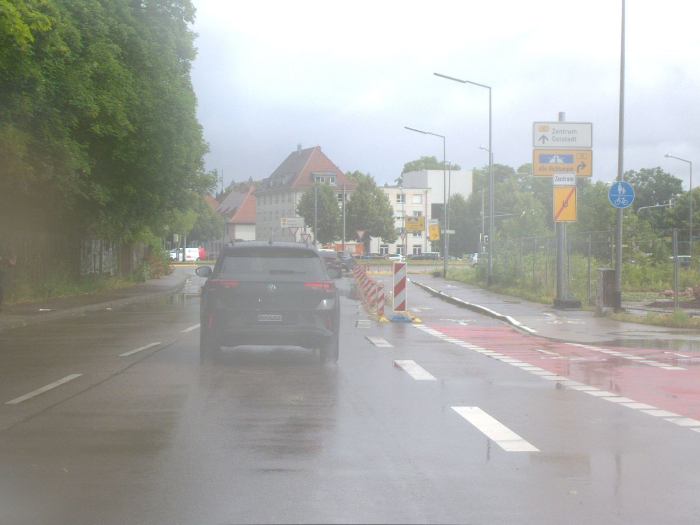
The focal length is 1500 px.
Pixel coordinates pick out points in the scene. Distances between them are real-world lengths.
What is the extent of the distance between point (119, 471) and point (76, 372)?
295 inches

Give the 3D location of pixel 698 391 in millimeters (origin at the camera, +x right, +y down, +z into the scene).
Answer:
(3678, 1351, 15857)

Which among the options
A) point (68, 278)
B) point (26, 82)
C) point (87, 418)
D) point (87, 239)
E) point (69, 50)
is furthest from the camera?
point (87, 239)

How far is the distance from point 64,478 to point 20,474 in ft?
0.99

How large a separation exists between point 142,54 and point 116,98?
1020cm

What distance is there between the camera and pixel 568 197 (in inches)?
1520

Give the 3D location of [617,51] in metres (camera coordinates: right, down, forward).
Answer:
(6.86, -5.38, 38.52)

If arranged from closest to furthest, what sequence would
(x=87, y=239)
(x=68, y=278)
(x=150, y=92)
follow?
1. (x=68, y=278)
2. (x=150, y=92)
3. (x=87, y=239)

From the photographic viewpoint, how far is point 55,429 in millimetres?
12200

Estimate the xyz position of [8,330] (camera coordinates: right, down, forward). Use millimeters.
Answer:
(-6220, 1233, 27219)

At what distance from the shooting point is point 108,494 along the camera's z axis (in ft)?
29.5

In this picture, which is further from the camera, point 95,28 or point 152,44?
point 152,44

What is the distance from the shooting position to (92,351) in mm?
17855

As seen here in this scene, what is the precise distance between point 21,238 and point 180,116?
31.6 feet

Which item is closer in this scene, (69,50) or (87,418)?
(87,418)

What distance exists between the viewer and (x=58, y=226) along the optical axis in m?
53.8

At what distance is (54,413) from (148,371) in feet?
14.4

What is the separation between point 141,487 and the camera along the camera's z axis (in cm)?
922

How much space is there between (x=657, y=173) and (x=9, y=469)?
31.9m

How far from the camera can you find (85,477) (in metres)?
9.56

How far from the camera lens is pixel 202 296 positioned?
18.0m

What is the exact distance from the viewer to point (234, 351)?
18.1 meters

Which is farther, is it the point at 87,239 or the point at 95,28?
the point at 87,239
